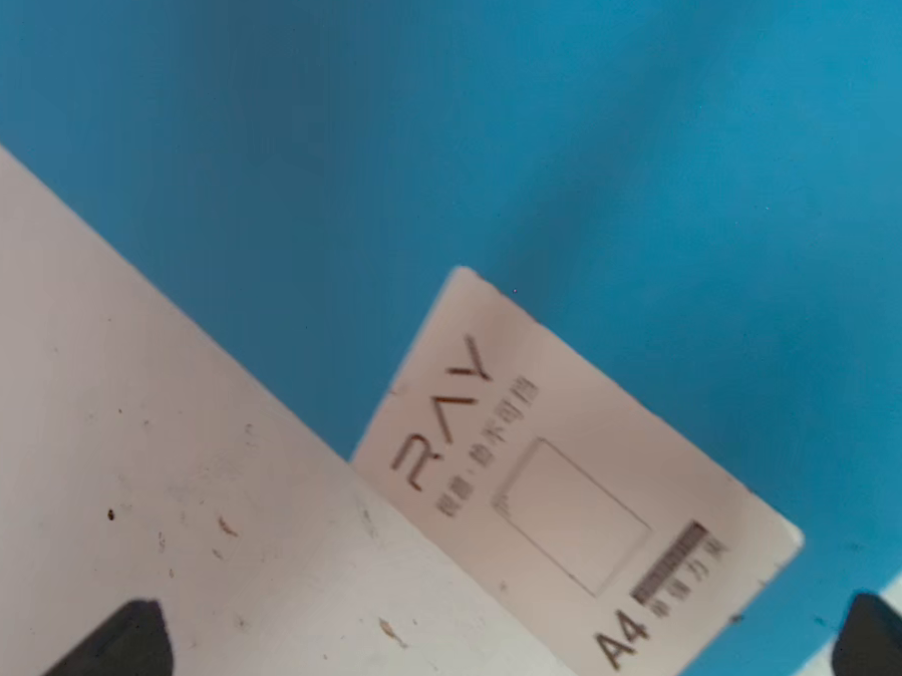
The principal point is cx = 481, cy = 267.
**Compute the position of the white label relative to the camera in cm. Axis convention: x right, y down, z forward.**
(3.9, 5.4, 14.9)

